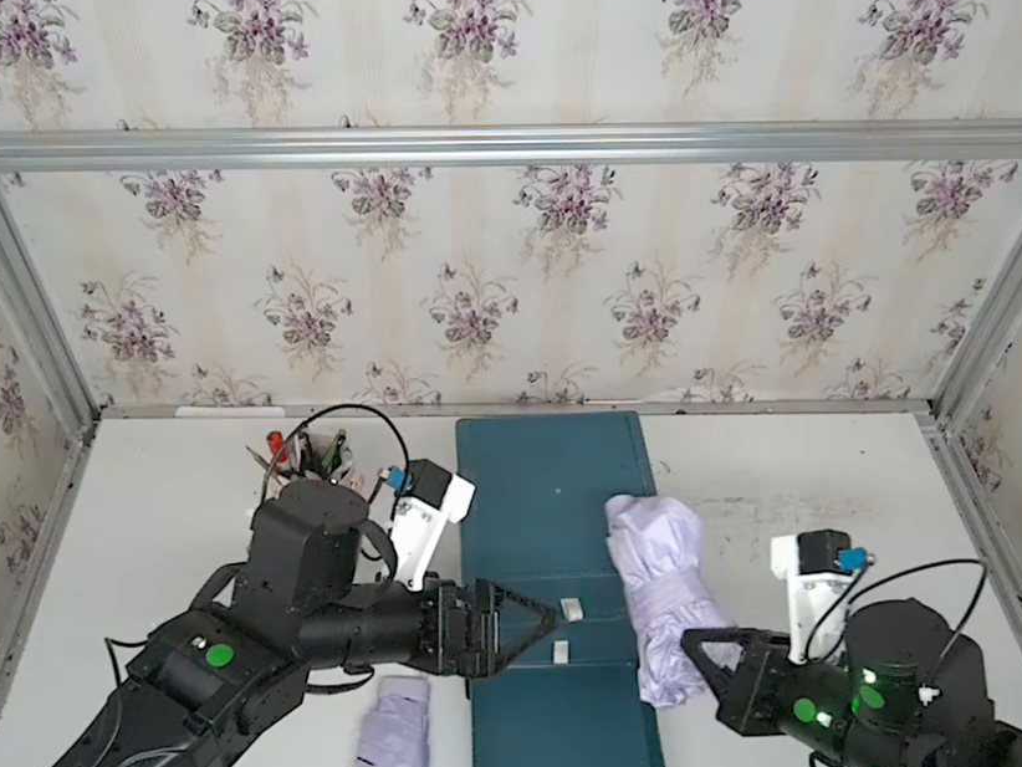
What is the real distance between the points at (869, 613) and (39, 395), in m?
1.046
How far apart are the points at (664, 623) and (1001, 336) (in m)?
0.751
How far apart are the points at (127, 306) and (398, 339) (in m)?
0.340
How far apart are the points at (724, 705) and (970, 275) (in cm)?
78.2
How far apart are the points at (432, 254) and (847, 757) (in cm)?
75.3
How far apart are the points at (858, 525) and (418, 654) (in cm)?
69.1
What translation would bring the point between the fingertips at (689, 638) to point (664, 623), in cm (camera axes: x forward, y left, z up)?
0.1, 1.9, 1.2
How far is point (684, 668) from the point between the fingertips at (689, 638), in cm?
2.9
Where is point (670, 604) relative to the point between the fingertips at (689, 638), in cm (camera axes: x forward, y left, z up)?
0.0, 1.5, 2.6
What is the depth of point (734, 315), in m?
1.177
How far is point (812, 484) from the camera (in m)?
1.161
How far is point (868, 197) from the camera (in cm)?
105.1
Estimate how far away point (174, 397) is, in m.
1.254
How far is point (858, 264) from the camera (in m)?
1.120
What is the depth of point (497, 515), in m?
0.833
